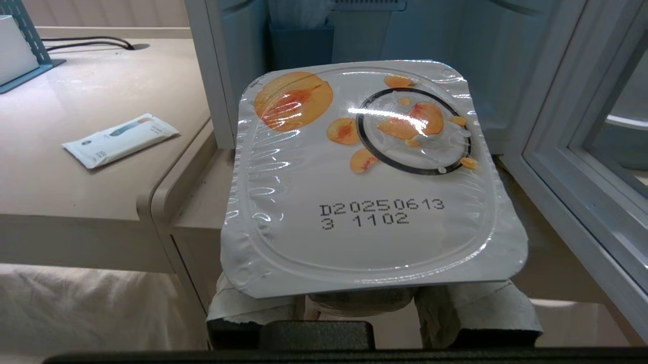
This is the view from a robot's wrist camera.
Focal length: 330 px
Question: What's the depth to the point at (609, 17)?
[A] 244 millimeters [B] 427 millimeters
Answer: A

Question: I'd like the distance from the camera to the door @ (597, 151).
[A] 297 millimeters [B] 170 millimeters
Answer: A

Question: Is the point at (178, 95) further back in the scene than the point at (24, 174)?
[A] No [B] Yes
Answer: B

